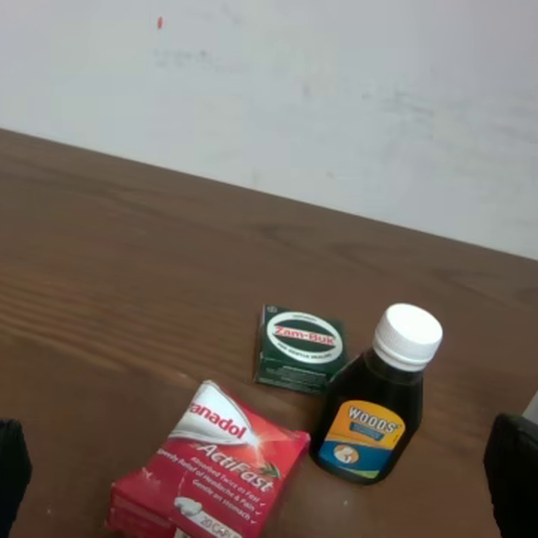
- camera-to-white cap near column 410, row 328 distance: 23.5 cm.
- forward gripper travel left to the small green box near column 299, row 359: 19.9 cm.
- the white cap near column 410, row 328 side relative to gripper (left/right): Right.
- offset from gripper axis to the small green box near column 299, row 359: Right 3.7 cm; down 12.7 cm.
